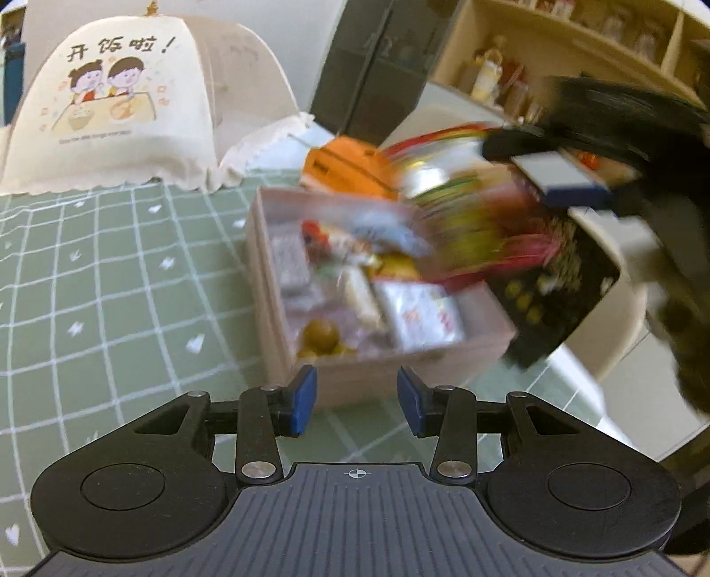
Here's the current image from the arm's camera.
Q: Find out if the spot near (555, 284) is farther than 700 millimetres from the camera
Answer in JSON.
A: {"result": false}
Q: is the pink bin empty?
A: No, it has several items in it.
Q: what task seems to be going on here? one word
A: Sorting
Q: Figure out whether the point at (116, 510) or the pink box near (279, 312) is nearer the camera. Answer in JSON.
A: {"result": "point at (116, 510)"}
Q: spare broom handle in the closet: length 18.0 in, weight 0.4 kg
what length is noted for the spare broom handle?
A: 18.0 in
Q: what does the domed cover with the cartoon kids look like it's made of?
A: It looks like it's made of fabric.
